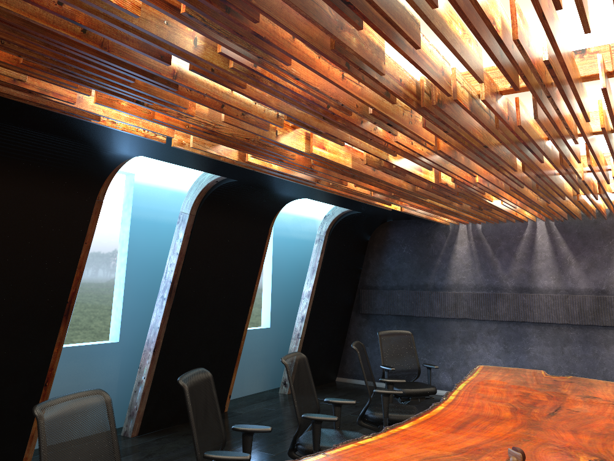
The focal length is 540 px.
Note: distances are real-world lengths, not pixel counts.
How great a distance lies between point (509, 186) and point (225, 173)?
323cm

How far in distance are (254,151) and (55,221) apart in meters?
2.22

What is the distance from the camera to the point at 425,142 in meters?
4.06

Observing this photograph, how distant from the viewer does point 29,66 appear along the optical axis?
2.70m

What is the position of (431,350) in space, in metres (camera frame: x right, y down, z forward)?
(2.22, 2.10, 10.04)

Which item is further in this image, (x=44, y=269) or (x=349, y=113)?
(x=44, y=269)

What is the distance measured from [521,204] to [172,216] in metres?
5.04

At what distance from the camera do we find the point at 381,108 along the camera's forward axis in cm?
335

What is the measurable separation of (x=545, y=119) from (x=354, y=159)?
1.89 metres

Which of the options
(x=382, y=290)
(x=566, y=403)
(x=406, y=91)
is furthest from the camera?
(x=382, y=290)

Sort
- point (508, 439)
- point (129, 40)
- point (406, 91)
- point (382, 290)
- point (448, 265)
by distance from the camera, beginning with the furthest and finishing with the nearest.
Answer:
point (382, 290), point (448, 265), point (508, 439), point (406, 91), point (129, 40)

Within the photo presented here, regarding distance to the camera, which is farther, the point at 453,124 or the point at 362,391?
the point at 362,391

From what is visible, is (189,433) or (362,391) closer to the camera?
(189,433)

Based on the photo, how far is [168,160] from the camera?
5448 millimetres

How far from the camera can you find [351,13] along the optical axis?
214cm

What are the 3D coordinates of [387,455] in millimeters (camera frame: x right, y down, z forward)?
(498, 1373, 3574)

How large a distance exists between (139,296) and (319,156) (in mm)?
4109

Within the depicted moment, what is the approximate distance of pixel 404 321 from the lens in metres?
10.3

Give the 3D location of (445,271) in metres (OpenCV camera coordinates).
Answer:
(2.51, 0.72, 10.00)

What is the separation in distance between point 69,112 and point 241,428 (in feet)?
8.36

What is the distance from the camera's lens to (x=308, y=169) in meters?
5.20

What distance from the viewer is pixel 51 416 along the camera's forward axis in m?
2.89

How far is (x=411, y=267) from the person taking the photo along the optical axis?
34.0 feet
